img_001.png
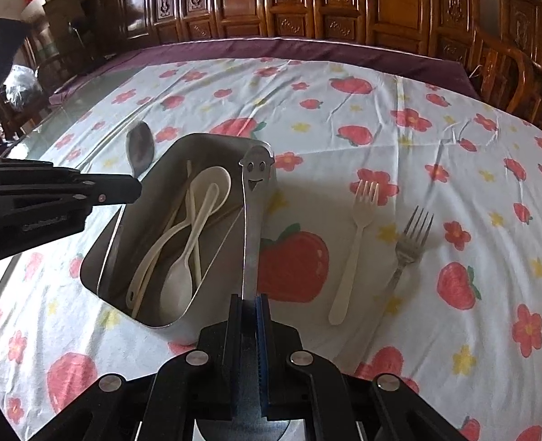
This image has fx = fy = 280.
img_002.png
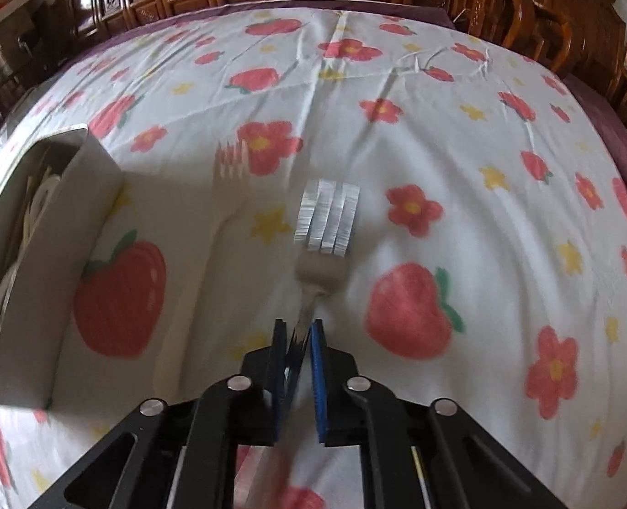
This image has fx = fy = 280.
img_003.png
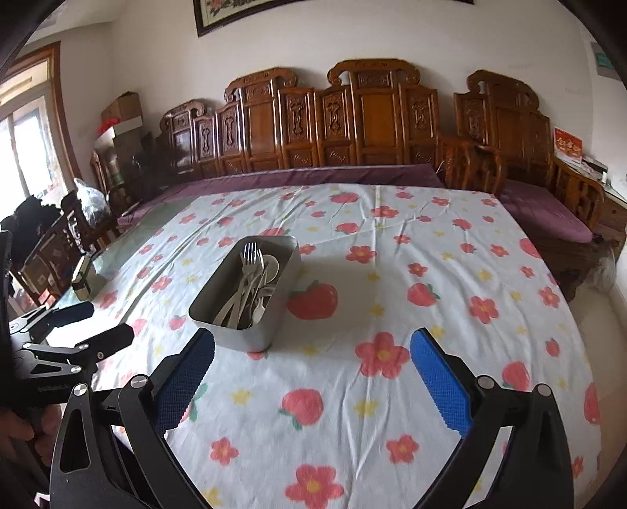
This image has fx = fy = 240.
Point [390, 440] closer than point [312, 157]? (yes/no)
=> yes
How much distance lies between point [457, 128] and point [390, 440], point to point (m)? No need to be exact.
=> 1.43
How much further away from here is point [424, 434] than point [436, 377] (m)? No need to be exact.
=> 0.11
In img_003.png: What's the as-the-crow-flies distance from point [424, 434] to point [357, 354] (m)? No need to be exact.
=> 0.14
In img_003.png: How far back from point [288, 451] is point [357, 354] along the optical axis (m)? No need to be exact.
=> 0.09
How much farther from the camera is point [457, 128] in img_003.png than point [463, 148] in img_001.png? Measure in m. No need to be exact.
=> 0.66
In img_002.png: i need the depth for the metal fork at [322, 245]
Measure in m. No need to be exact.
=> 0.15
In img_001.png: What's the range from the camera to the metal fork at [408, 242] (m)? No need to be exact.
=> 0.25
